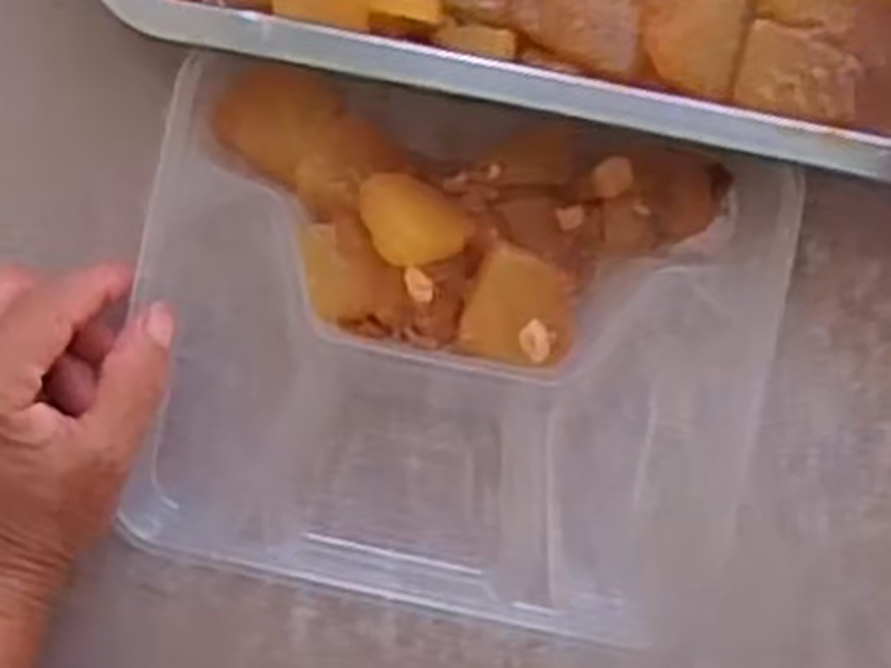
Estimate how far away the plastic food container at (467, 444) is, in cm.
44.3
